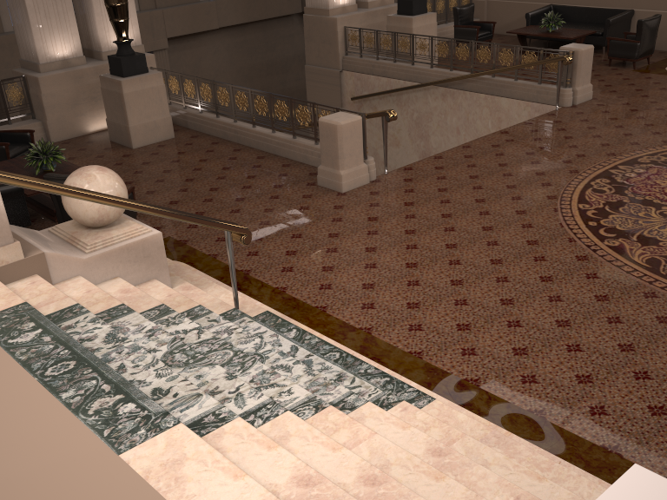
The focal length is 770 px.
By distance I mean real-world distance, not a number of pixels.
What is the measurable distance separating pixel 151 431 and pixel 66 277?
8.27 feet

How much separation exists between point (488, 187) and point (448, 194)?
0.49m

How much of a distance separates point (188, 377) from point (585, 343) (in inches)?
121

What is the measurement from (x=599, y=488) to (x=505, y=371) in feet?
4.70

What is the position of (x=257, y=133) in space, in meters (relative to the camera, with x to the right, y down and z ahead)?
(-1.05, -1.60, 10.71)

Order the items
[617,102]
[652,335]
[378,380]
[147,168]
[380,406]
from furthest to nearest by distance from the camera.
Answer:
[617,102]
[147,168]
[652,335]
[378,380]
[380,406]

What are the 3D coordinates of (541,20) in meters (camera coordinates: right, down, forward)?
(3.98, -4.37, 15.12)

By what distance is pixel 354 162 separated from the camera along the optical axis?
9050mm

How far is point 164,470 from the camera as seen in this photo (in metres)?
3.23

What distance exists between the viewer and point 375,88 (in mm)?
14698

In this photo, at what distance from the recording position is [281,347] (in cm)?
537

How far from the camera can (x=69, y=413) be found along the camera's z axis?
3.65 metres

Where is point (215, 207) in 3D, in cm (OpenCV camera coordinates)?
(-135, -48, 882)

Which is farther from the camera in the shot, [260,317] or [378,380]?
[260,317]

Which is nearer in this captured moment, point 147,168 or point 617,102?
point 147,168

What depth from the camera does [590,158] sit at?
31.6ft

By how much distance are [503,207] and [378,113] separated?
196cm

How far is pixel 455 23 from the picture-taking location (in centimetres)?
1619

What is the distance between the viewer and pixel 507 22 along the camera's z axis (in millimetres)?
17513

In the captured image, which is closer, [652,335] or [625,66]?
[652,335]

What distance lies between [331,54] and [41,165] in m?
7.75

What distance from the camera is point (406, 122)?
14.4 m

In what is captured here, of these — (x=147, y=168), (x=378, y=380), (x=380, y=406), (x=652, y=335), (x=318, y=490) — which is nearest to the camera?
(x=318, y=490)
